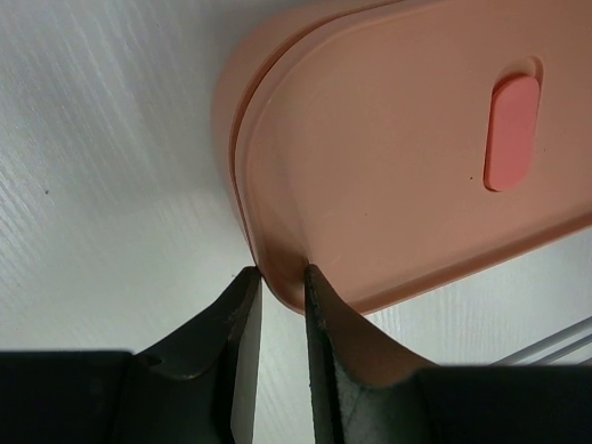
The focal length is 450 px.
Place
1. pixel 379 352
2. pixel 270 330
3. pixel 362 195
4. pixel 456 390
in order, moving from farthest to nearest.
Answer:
1. pixel 270 330
2. pixel 362 195
3. pixel 379 352
4. pixel 456 390

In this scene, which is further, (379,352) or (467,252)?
(467,252)

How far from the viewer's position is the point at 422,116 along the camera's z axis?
0.431 feet

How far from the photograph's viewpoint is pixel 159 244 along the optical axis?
0.176m

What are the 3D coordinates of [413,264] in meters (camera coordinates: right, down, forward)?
(0.042, 0.015, 0.161)

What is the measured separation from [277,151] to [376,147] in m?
0.031

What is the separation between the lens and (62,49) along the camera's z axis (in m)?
0.132

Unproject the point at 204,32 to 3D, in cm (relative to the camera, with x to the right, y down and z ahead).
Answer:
(-3.0, -6.2, 14.4)

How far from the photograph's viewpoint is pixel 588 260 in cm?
28.5

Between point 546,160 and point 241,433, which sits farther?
point 546,160

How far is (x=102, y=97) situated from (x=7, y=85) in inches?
1.08

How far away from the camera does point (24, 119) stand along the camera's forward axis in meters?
0.138

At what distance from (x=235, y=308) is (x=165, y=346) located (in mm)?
24

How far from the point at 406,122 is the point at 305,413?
0.646ft

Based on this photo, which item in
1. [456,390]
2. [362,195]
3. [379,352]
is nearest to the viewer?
[456,390]

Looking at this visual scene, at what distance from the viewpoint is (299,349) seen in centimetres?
23.4

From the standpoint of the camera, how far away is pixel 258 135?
113 millimetres

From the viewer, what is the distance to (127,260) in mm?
174

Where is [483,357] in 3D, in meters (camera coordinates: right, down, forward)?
(0.124, 0.090, 0.299)

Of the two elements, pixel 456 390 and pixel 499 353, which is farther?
pixel 499 353

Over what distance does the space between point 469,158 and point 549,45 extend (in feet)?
0.128

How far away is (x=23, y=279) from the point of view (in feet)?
0.535

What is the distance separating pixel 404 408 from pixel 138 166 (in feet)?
0.474
